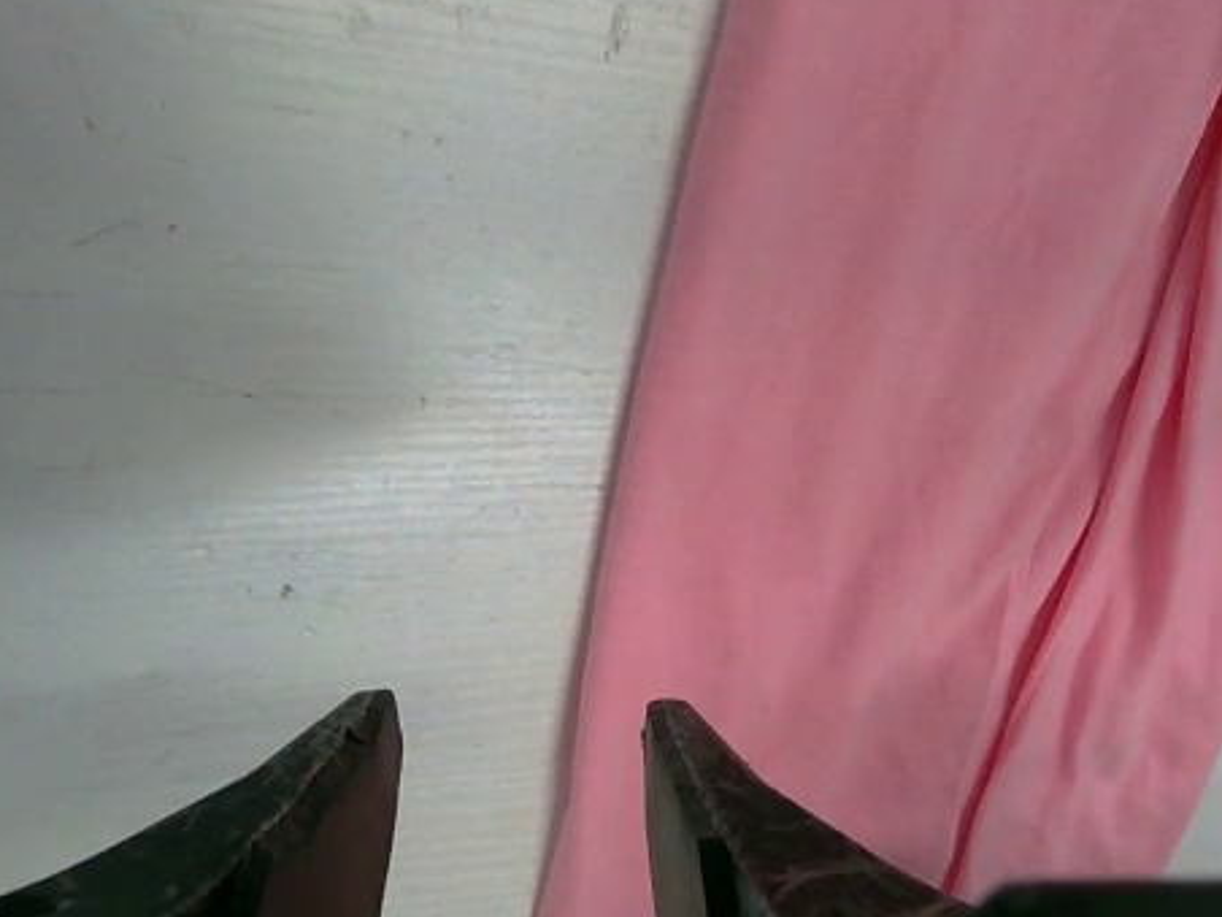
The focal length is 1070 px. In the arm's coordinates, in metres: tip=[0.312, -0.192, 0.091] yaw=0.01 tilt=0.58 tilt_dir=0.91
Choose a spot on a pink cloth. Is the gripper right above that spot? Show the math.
Pink cloth: at (1053, 266)
Going straight down, the gripper lands at: (394, 540)
Offset right in the picture ≈ 0.146 m
Offset up in the picture ≈ 0.047 m
Picture right, in the arm's axes = (cos(yaw), sin(yaw)) = (cos(0.01), sin(0.01)) = (1.000, 0.010)
Picture up, in the arm's axes = (-sin(yaw), cos(yaw)) = (-0.010, 1.000)
Move = offset right × picture right + offset up × picture up = 0.146 × (1.000, 0.010) + 0.047 × (-0.010, 1.000) = (0.146, 0.048) m
New position = tip + move = (0.312, -0.192) + (0.146, 0.048) = (0.458, -0.144) m
Length of the move = √(0.146² + 0.048²) = 0.154 m
Lined up (within 0.02 m)? 0.154 ≥ 0.02, so no
